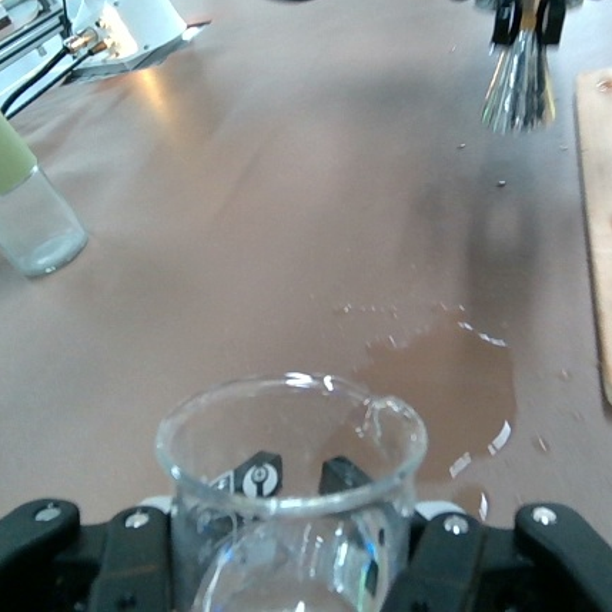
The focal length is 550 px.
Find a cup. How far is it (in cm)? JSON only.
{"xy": [293, 468], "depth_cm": 14.9}
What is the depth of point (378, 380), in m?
0.316
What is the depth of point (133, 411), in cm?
35.0
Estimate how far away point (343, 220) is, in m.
0.443
